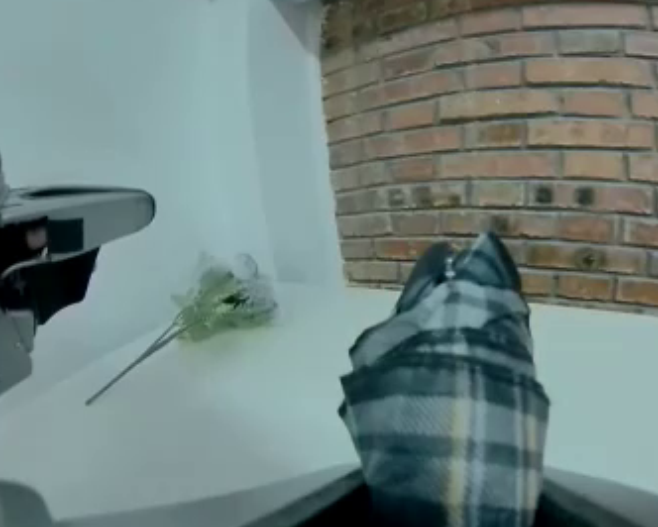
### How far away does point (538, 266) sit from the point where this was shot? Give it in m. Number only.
0.496

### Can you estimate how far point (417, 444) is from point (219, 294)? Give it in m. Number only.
0.427

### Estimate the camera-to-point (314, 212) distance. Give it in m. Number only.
0.785

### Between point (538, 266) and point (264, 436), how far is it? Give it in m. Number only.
0.557

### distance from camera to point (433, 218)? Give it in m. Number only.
0.634

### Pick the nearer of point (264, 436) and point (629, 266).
point (264, 436)

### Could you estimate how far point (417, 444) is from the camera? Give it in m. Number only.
0.059

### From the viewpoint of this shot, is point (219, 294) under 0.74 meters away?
Yep

